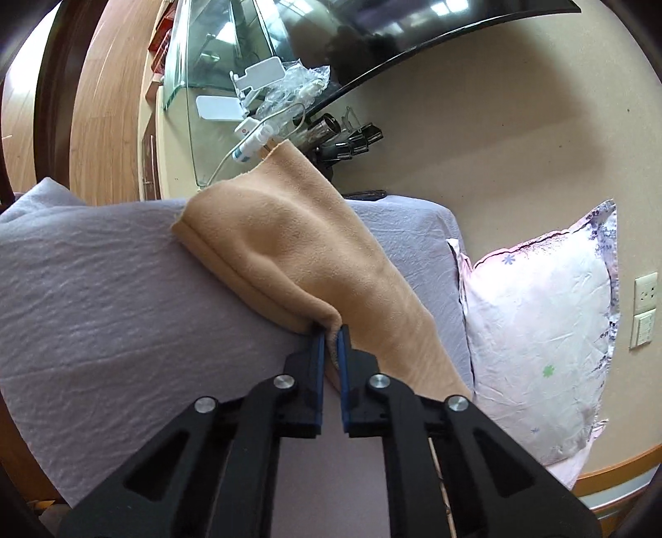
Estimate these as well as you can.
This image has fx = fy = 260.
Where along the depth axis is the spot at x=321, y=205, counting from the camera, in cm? 12.8 centimetres
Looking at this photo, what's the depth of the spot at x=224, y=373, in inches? 3.3 inches
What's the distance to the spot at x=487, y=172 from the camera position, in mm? 447 millimetres
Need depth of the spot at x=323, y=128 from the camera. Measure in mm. 525 millimetres
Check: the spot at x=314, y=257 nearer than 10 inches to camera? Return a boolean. true
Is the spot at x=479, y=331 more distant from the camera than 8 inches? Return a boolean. true
